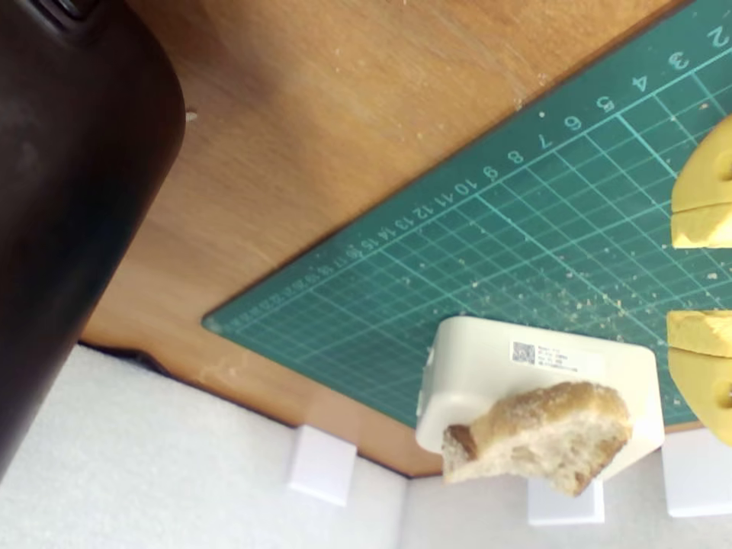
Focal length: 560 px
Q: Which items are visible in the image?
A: The image shows a piece of bread, a cream-coloured box-like object with a label, a green cutting mat, a wooden surface, a large dark object, yellow gripper fingers and several white blocks by the wall.
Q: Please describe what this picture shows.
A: A torn piece of bread rests on a cream-coloured object with a printed label, beside a green gridded cutting mat scattered with crumbs on a wooden surface, with yellow gripper fingers at the right edge and a large dark object at the left.
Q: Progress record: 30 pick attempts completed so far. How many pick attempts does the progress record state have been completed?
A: The progress record states that 30 pick attempts have been completed.
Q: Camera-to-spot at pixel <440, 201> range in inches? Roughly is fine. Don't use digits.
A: twelve inches
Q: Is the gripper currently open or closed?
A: The gripper is open, as there is a gap between its two yellow fingers.
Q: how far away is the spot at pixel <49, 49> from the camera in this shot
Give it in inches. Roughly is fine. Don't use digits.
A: seven inches
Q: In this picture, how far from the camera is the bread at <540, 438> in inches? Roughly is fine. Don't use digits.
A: thirteen inches
